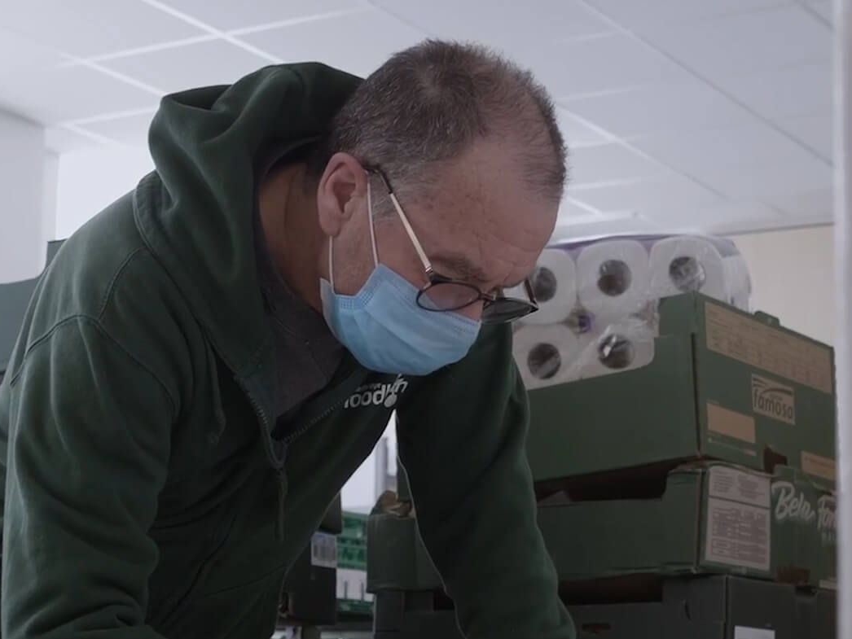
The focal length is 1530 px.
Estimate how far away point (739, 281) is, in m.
2.37
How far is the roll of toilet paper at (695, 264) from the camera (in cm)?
224.8
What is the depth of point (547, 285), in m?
2.17
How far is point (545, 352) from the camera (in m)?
2.17
